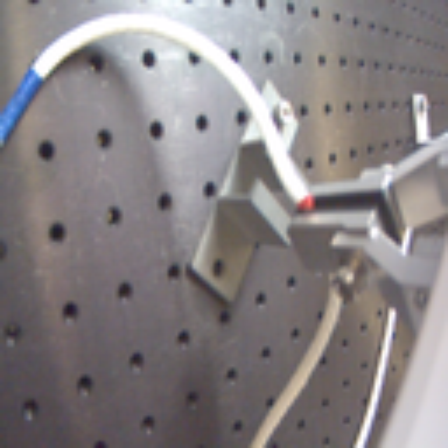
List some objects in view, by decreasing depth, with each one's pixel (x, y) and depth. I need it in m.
small metal bracket: [421, 110], 0.314 m
small metal bracket: [246, 215], 0.167 m
white cable: [64, 47], 0.126 m

